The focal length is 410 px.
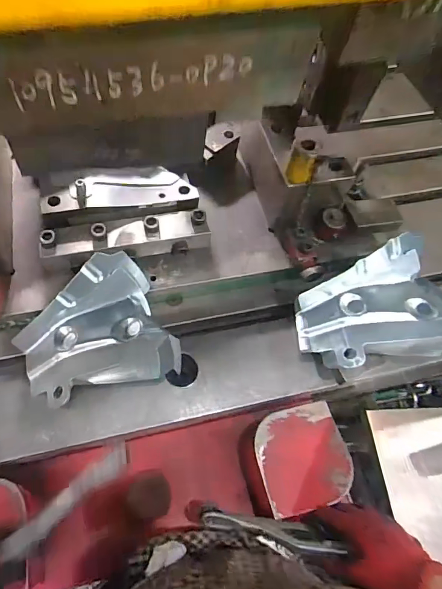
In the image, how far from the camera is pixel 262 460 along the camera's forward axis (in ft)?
1.816

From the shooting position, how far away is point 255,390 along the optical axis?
0.616 m

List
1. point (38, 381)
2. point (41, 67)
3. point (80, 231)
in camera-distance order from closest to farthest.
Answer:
point (41, 67)
point (38, 381)
point (80, 231)

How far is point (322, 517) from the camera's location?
0.517 metres

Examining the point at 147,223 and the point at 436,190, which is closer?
the point at 147,223

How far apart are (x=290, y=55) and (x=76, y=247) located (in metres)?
0.384

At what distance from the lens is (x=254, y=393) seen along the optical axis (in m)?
0.615

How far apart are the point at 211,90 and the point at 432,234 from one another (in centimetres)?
71.9

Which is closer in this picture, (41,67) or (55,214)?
(41,67)

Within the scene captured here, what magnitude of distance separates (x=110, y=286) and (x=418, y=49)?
1389 millimetres

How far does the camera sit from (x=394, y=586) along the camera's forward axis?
447 millimetres

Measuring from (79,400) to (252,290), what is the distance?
0.315m

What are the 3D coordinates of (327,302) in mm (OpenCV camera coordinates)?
(153, 9, 623)

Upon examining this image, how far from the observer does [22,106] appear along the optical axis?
33.7cm

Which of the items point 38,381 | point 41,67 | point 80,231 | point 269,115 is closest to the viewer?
point 41,67

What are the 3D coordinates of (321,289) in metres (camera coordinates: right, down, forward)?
(0.146, -0.011, 0.628)

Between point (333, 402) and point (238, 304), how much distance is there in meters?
0.307

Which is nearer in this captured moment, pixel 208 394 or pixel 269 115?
pixel 208 394

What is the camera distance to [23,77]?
12.45 inches

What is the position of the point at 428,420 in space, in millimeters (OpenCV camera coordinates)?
(395, 239, 861)

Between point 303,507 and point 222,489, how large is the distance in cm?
11.7

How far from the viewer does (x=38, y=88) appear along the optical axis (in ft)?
1.093

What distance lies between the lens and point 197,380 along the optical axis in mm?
609
